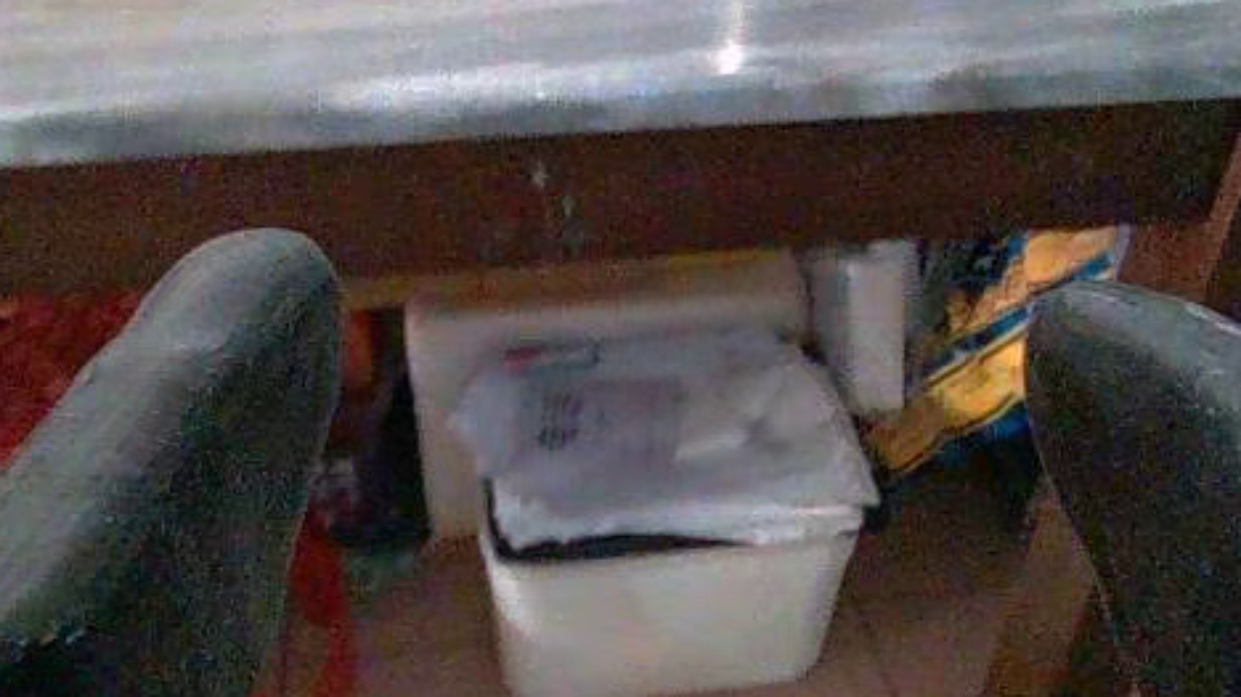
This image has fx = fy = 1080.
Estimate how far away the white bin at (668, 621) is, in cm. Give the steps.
Actual size: about 29.7 cm
Edges: (498, 618), (826, 625)
Size in pixels = sqrt((826 - 498)^2 + (625 - 618)^2) = 328 px
Depth = focal length * actual size / size in pixels = 1080 * 29.7 / 328 = 97.8 cm
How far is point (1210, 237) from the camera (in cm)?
50.6
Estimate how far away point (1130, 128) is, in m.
0.46
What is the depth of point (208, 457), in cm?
7.1
